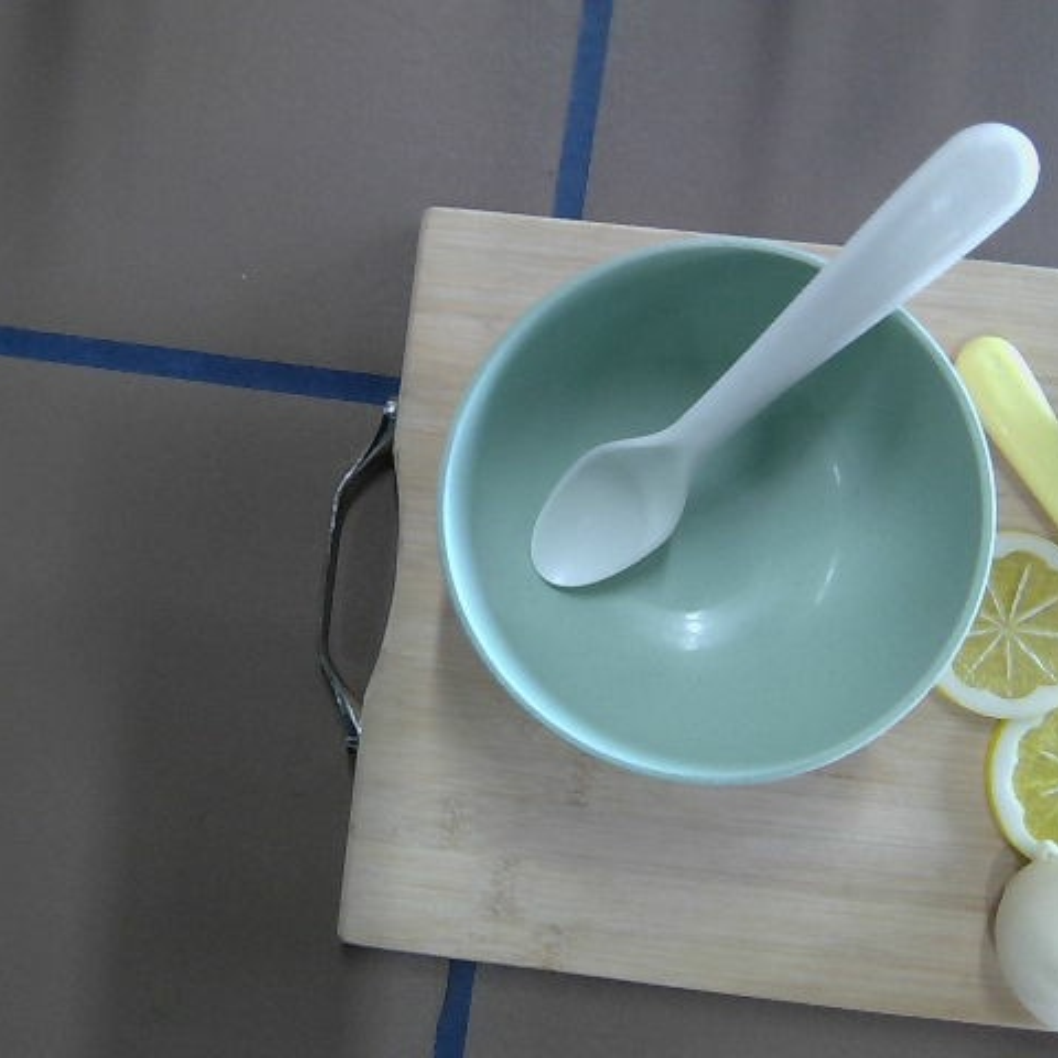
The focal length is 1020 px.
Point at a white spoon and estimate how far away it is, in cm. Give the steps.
Pixel: (770, 331)
Edge pixels: (540, 575), (1017, 131)
Apparent size = √((1017 − 540)² + (575 − 131)²) = 652 px
True size ≈ 16.1 cm
Depth = focal length × true size ÷ apparent size = 1020 × 16.1 ÷ 652 = 25.2 cm
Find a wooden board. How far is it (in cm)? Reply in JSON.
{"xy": [494, 847], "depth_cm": 32.5}
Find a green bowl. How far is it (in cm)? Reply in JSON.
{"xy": [715, 598], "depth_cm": 30.3}
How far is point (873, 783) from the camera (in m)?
0.32
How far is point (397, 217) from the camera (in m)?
0.34
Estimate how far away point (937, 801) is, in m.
0.32
